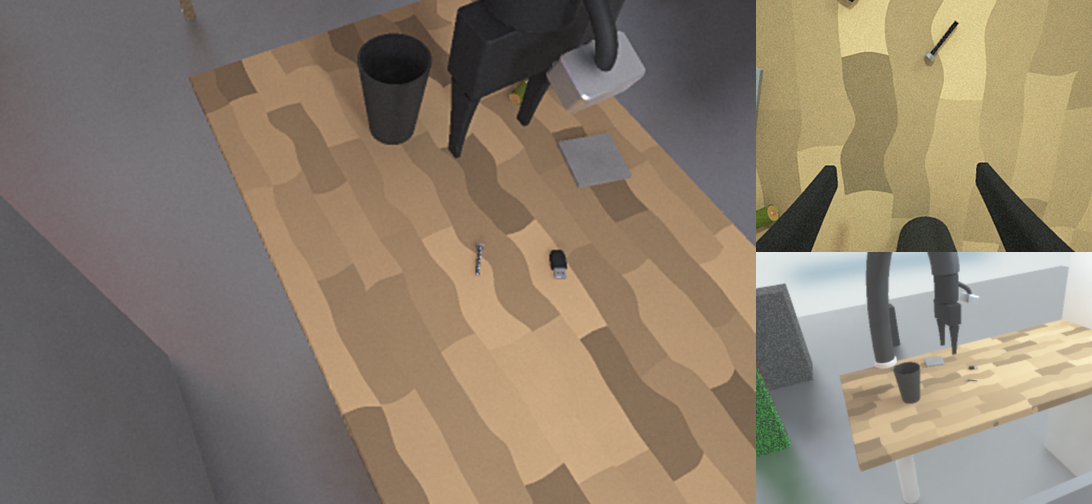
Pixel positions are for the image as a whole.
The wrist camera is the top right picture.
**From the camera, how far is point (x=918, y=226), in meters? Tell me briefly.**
The depth of point (x=918, y=226) is 0.295m.

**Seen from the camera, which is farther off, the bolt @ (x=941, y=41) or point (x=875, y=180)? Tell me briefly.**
In this photo, of the bolt @ (x=941, y=41) and point (x=875, y=180), the more distant one is point (x=875, y=180).

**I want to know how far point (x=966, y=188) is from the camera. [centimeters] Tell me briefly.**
Relative to the camera, point (x=966, y=188) sits at a depth of 30.4cm.

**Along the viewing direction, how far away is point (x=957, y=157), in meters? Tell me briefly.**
Along the camera's viewing axis, point (x=957, y=157) is 0.291m out.

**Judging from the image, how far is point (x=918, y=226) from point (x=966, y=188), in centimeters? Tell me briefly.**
A straight line from point (x=918, y=226) to point (x=966, y=188) would be 6.6cm long.

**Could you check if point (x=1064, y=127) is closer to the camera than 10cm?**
No.

